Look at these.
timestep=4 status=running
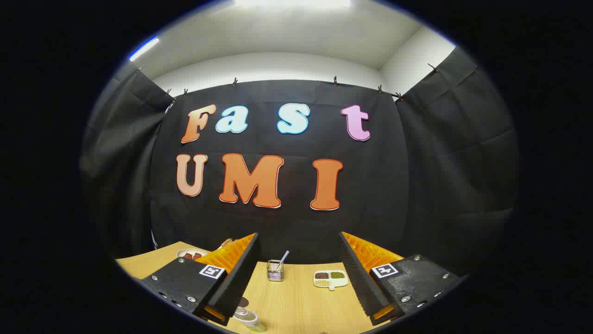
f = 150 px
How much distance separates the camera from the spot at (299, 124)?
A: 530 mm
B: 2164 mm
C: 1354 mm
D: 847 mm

D

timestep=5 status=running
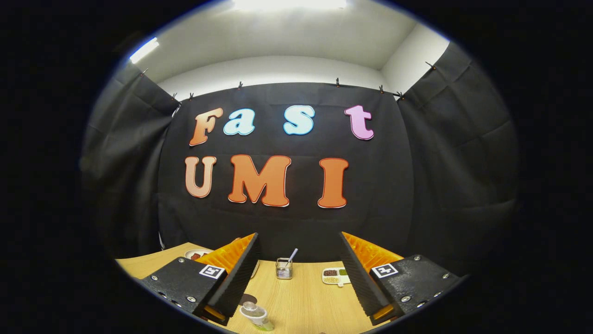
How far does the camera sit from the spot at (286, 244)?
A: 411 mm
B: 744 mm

B

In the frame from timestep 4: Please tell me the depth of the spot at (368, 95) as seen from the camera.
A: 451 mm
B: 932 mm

B

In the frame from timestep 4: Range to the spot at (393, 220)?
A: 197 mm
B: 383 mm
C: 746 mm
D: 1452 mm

C

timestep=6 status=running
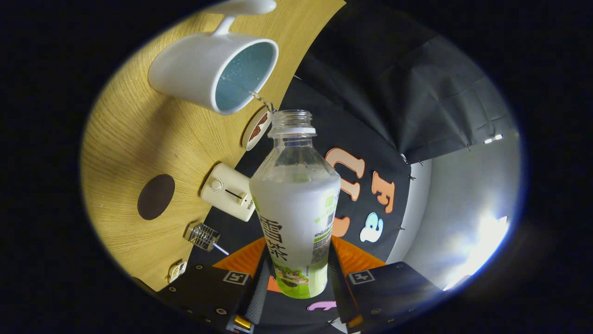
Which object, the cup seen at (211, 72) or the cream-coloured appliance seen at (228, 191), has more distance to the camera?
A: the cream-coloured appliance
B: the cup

A

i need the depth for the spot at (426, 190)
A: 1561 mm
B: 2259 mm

A

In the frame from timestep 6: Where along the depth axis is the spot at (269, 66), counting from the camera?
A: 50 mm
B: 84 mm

B

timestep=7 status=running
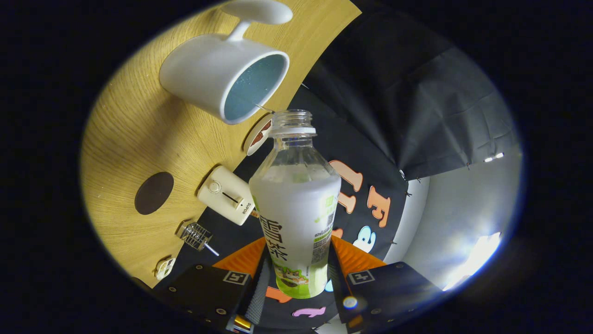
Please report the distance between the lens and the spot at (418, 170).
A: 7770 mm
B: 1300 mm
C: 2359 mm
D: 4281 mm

B

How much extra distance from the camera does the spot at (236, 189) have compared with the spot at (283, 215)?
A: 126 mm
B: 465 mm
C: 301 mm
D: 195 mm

C

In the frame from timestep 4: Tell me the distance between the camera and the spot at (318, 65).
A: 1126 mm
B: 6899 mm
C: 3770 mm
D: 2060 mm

A

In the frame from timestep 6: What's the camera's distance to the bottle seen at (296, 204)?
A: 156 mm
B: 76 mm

B

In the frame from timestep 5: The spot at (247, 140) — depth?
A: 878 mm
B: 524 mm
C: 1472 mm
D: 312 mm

A

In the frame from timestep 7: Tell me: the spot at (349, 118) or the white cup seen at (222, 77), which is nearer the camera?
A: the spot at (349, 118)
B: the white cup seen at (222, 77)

B

